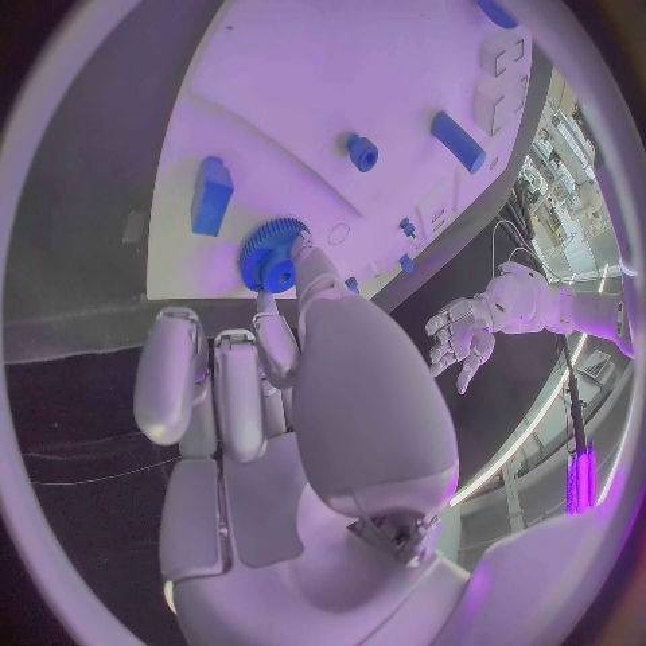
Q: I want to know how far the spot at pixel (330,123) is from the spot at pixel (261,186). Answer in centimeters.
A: 4.8
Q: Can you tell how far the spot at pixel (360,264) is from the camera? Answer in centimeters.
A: 24.1
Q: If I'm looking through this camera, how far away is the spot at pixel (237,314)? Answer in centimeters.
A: 19.0
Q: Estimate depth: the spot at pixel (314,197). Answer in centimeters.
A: 11.6
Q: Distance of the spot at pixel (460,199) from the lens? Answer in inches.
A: 8.4
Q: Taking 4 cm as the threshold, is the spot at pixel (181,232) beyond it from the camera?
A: yes
